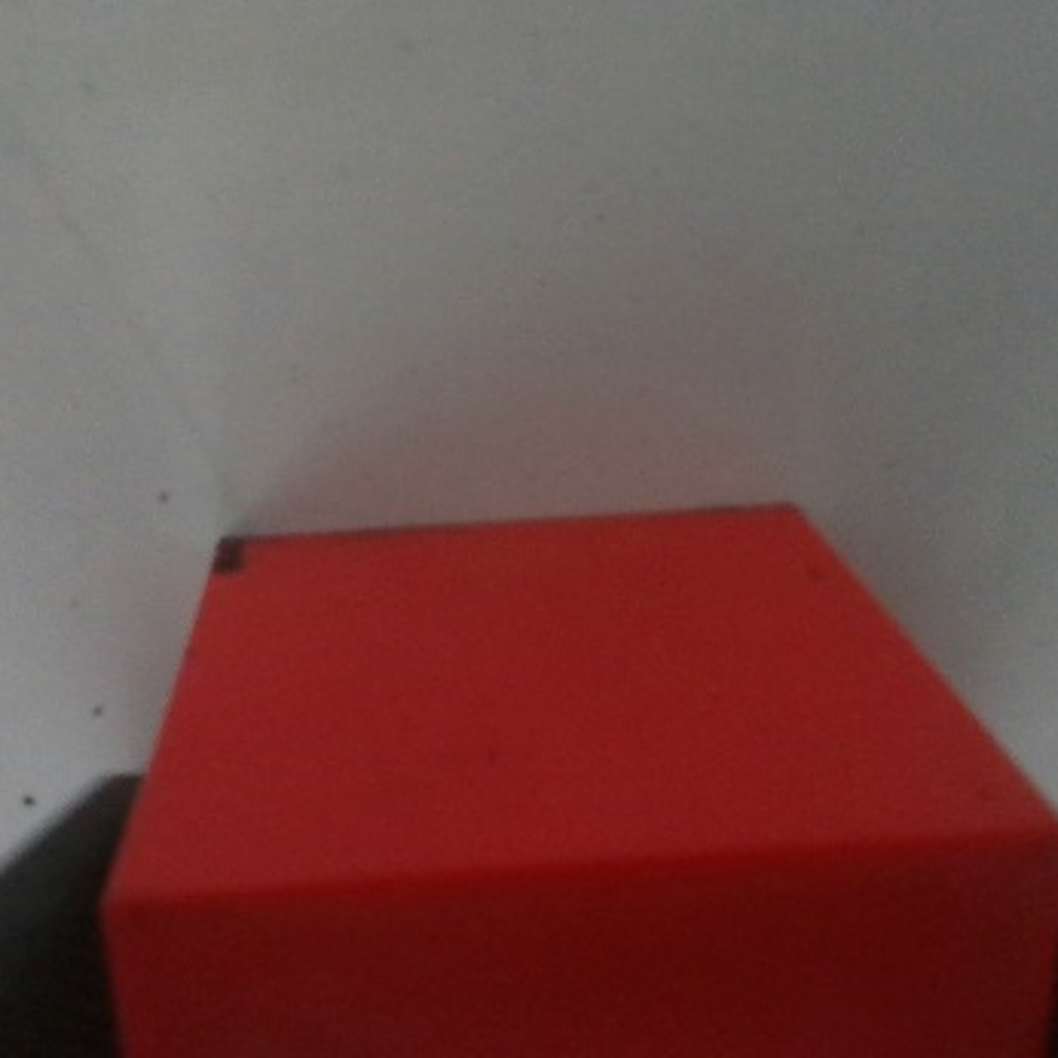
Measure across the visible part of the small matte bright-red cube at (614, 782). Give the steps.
True size ≈ 5.8 cm
Opposite edges: (145, 782), (1025, 782)
Size in the image = 1025 - 145 = 880 px
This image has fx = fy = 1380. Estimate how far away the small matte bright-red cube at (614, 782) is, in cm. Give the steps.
Depth = focal length × true size / size in the image = 1380 × 5.8 / 880 = 9.1 cm
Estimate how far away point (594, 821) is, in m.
0.09
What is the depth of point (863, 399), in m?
0.13
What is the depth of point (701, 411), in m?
0.13
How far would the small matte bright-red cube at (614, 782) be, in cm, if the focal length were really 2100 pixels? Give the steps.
Depth = focal length × true size / size in the image = 2100 × 5.8 / 880 = 13.8 cm
